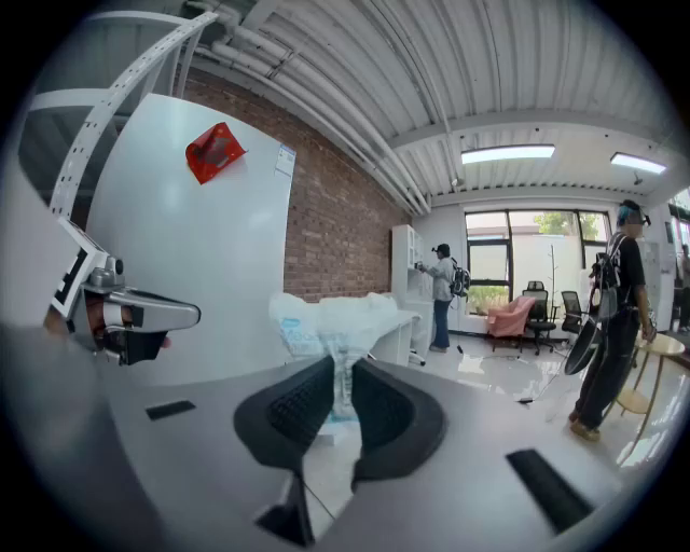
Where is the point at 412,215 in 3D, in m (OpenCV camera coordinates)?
(1.494, -1.446, 3.390)

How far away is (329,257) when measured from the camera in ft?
4.891

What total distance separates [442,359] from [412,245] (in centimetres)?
174.9

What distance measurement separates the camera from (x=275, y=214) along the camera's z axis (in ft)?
1.477

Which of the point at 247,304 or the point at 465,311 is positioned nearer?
the point at 247,304

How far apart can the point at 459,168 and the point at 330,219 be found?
2.321 m

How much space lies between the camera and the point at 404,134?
1565 mm

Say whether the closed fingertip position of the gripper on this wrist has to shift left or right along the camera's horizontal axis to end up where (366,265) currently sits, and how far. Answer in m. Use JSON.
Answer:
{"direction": "right", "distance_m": 0.248}

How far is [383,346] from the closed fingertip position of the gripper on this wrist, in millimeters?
1564

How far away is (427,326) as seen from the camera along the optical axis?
207.2 centimetres

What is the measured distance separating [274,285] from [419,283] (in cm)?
287.5

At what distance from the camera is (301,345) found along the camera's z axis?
0.350ft

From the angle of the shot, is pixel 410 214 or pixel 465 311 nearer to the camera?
pixel 465 311

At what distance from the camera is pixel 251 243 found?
400 mm

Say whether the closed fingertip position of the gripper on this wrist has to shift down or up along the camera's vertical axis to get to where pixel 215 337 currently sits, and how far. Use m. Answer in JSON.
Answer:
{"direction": "down", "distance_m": 0.095}

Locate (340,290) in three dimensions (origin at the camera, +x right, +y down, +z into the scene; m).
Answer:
(-0.062, 0.117, 1.623)

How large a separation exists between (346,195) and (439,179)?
2.129 metres

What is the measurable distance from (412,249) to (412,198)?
3.191 feet

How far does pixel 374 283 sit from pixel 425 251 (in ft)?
6.075

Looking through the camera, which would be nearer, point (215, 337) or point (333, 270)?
point (215, 337)

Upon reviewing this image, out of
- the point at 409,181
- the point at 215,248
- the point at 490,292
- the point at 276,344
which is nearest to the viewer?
the point at 215,248

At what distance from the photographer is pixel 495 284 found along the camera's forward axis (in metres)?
2.640

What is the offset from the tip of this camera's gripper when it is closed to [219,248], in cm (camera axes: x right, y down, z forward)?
(-30.2, -12.7, 22.8)

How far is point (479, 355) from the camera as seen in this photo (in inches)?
75.10

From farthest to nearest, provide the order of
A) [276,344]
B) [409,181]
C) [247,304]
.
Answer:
[409,181]
[276,344]
[247,304]

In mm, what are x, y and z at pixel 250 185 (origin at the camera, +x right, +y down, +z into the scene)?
(-266, -259, 378)

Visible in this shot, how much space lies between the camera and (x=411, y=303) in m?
2.206
